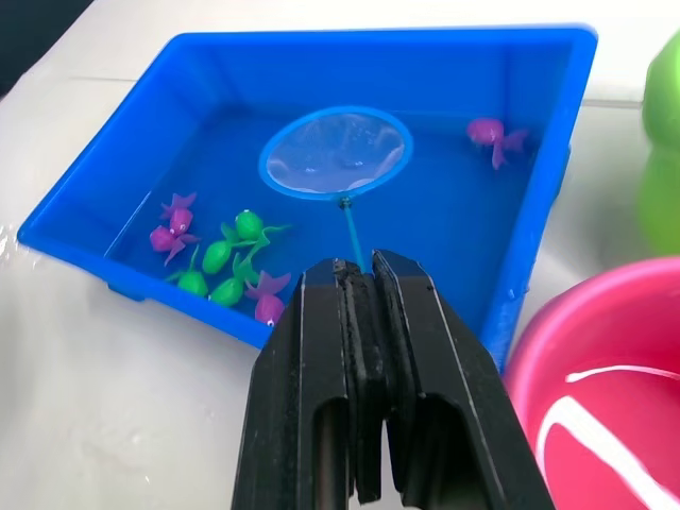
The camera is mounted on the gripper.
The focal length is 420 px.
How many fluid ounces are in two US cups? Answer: 16 fluid ounces
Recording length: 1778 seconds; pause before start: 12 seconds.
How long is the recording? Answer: 1778 seconds
Estimate the distance between the camera and the spot at pixel (319, 278). Answer: About 76 mm.
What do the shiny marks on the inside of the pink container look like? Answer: They look like bright white streaks of reflected light.
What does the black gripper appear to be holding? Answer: It appears to be holding the thin handle of a small light blue net.
Estimate the distance between the camera and the single magenta fish at (491, 136). Answer: About 248 mm.
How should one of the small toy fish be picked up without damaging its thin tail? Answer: Gently, by its rounded body
Going by depth from the camera, is the spot at pixel (673, 455) the nearer one relative to the spot at pixel (537, 47)? Return a boolean. Answer: True
